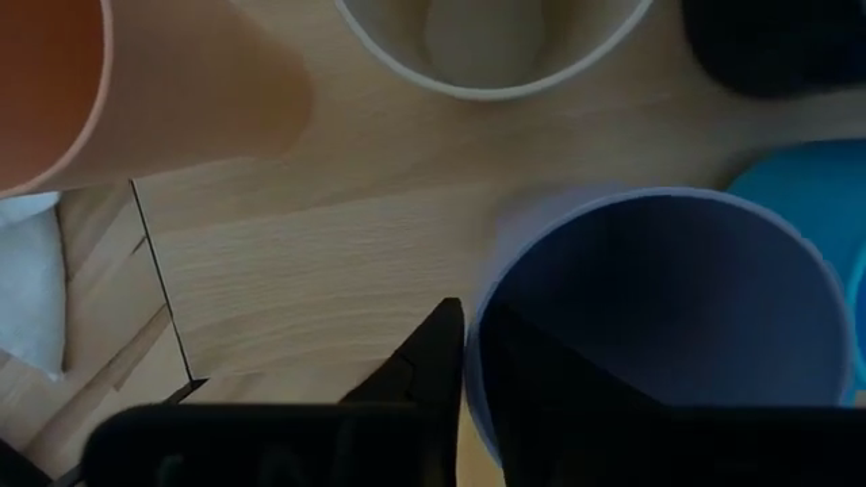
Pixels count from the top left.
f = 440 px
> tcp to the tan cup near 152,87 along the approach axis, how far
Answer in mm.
10 mm
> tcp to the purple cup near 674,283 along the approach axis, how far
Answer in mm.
23 mm
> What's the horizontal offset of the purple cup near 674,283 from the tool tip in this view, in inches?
right: 2.4 in
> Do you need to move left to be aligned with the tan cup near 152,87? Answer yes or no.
yes
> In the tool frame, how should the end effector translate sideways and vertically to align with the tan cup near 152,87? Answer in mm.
left: 76 mm / up: 56 mm
